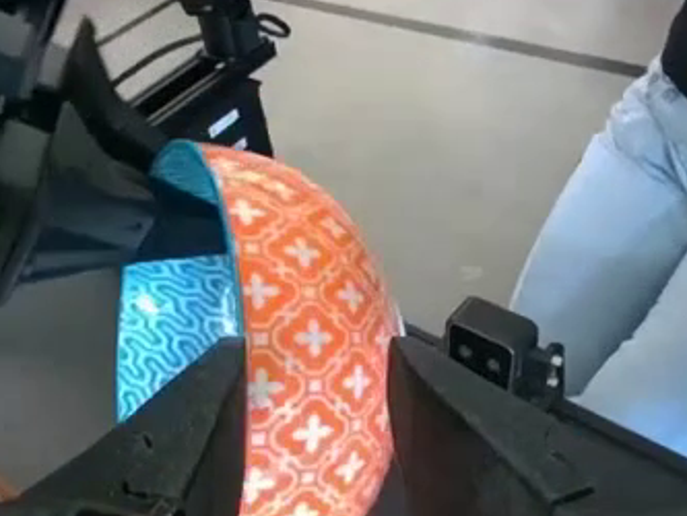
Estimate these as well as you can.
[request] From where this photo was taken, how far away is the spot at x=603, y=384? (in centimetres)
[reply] 86.6 centimetres or so.
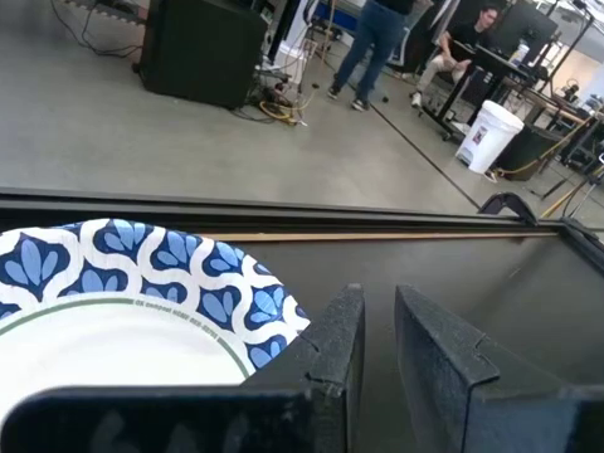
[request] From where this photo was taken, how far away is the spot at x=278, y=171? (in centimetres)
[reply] 209.9 centimetres or so.
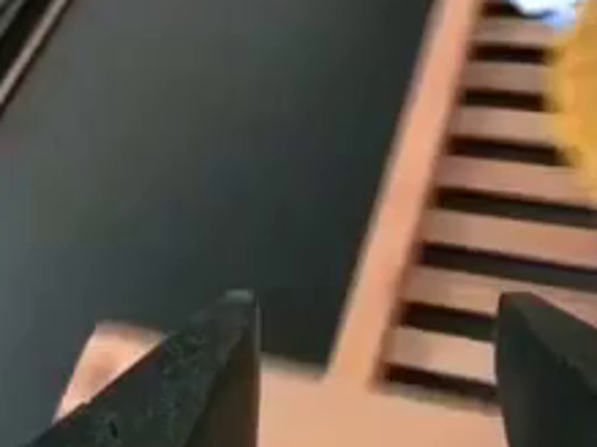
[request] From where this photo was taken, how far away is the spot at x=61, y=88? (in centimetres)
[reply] 48.1 centimetres or so.
